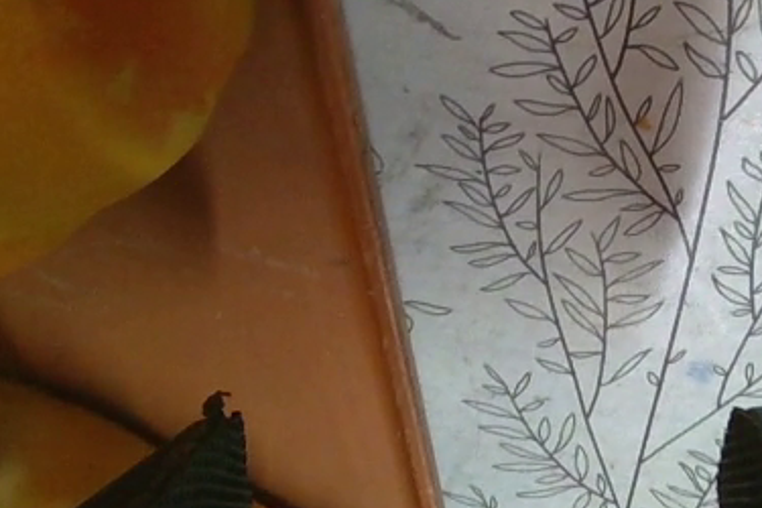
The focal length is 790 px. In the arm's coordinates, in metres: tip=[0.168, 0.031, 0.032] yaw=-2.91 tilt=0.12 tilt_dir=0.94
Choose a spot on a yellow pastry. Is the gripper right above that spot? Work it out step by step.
Yellow pastry: at (1, 39)
Going straight down, the gripper lands at: (501, 307)
Error right in the picture ≈ -0.038 m
Error up in the picture ≈ 0.055 m
Picture right, in the arm's axes = (cos(yaw), sin(yaw)) = (cos(-2.91), sin(-2.91)) = (-0.973, -0.230)
Picture up, in the arm's axes = (-sin(yaw), cos(yaw)) = (0.230, -0.973)
Move = error right × picture right + error up × picture up = -0.038 × (-0.973, -0.230) + 0.055 × (0.230, -0.973) = (0.050, -0.045) m
New position = tip + move = (0.168, 0.031) + (0.050, -0.045) = (0.218, -0.014) m
Length of the move = √(0.050² + (-0.045)²) = 0.067 m
Lined up (within 0.02 m)? 0.067 ≥ 0.02, so no
